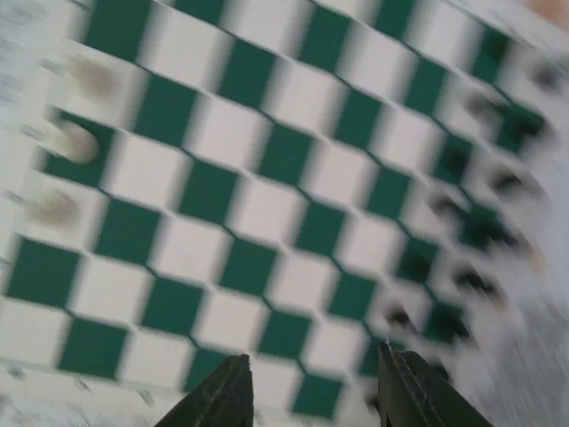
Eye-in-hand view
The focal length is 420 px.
To line the gripper up with the white pawn at x=53, y=210, it needs to move 0.154 m to the left.
In the plane normal to the approach direction, the tool must move to align with the small cream plastic pawn at x=73, y=143 by 0.141 m to the left and 0.014 m up.
The estimated depth of the small cream plastic pawn at x=73, y=143 from the camera is 0.233 m.
Along where the gripper points, the separation between its tips and the white pawn at x=53, y=210 is 0.141 m.
